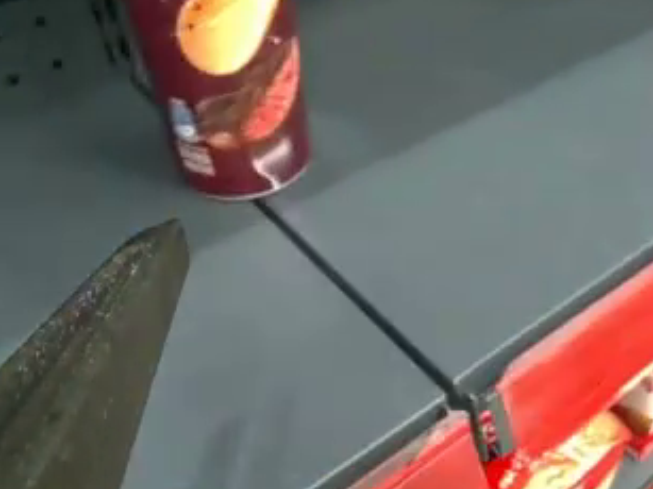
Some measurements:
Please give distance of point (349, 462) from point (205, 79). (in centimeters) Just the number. 15.8
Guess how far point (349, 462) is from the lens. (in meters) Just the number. 0.225
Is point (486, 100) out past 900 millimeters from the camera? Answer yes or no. no
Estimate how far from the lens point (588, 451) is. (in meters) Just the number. 0.507
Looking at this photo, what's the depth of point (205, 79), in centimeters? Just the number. 28.3
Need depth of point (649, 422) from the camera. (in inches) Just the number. 22.3
